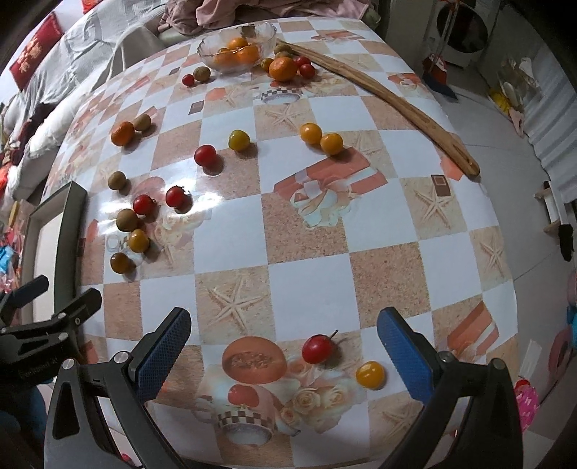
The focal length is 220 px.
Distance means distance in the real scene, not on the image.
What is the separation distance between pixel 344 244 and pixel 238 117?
18.8 centimetres

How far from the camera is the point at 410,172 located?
0.187 metres

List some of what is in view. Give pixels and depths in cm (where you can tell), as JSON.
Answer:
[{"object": "red tomato", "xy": [317, 349], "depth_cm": 14.1}, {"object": "long wooden stick", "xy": [396, 105], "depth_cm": 20.0}, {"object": "glass bowl", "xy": [267, 34]}, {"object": "yellow tomato", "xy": [370, 374], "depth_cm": 13.4}, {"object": "table", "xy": [307, 281], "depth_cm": 17.3}, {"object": "sofa", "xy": [72, 47]}]

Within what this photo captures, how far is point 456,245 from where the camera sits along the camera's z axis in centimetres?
16.3

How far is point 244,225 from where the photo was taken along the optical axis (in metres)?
0.190

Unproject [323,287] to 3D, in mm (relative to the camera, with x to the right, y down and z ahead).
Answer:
(32, 32, 171)

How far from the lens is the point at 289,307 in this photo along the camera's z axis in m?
0.169

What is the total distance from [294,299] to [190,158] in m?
0.183

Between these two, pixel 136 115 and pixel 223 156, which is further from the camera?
pixel 136 115

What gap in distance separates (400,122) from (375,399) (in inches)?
11.19

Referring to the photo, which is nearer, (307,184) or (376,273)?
(376,273)

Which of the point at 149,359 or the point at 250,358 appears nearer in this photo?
the point at 149,359

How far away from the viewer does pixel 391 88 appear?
0.218 m

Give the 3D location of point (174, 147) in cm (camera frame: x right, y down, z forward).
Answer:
(-13.1, -11.9, 22.5)

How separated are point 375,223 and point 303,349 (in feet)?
0.385

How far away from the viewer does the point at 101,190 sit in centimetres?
22.7

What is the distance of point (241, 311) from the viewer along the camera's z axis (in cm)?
17.2

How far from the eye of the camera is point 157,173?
218 millimetres
